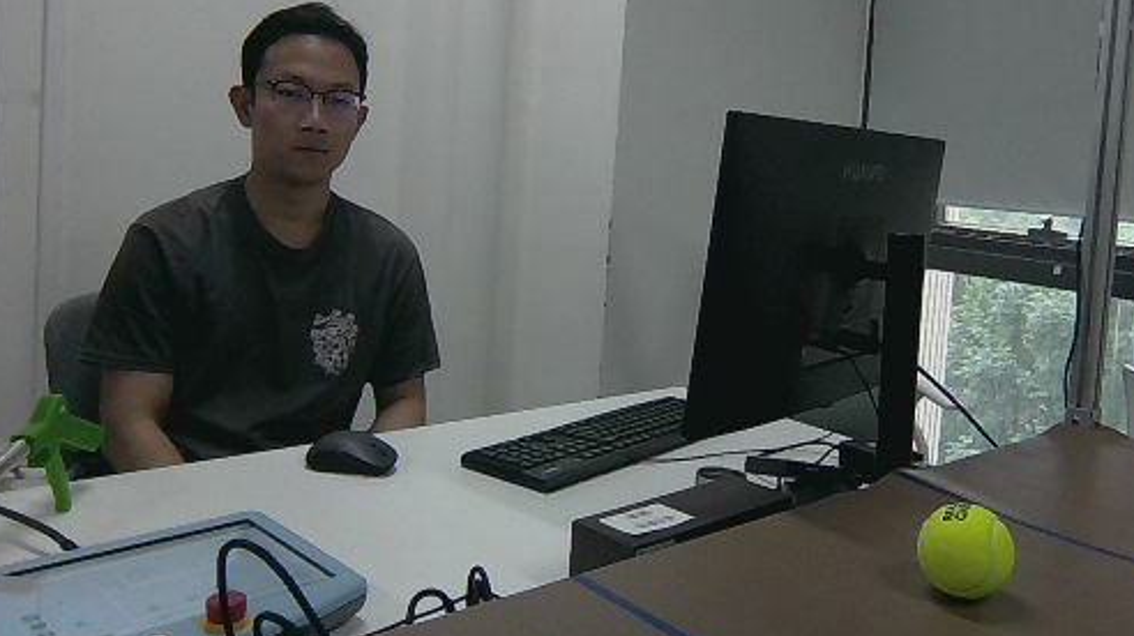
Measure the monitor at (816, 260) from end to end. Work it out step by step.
Actual span ≈ 31.8 cm
Endpoints: (799, 418), (831, 125)
Apparent span = √((831 − 799)² + (418 − 125)²) = 295 px
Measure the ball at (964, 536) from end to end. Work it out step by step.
Actual span ≈ 6.6 cm
Endpoints: (964, 503), (964, 597)
Apparent span = 597 − 503 = 94 px
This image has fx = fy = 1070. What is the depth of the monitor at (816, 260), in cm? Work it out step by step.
Depth = focal length × actual span / apparent span = 1070 × 31.8 / 295 = 115.3 cm
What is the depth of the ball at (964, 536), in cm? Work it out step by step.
Depth = focal length × actual span / apparent span = 1070 × 6.6 / 94 = 75.1 cm
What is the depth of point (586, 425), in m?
1.448
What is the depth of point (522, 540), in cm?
107.3
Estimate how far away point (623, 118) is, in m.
2.318
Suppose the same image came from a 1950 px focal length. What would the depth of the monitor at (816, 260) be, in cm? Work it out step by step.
Depth = focal length × actual span / apparent span = 1950 × 31.8 / 295 = 210.2 cm
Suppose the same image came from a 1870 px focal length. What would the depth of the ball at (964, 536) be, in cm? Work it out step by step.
Depth = focal length × actual span / apparent span = 1870 × 6.6 / 94 = 131.3 cm
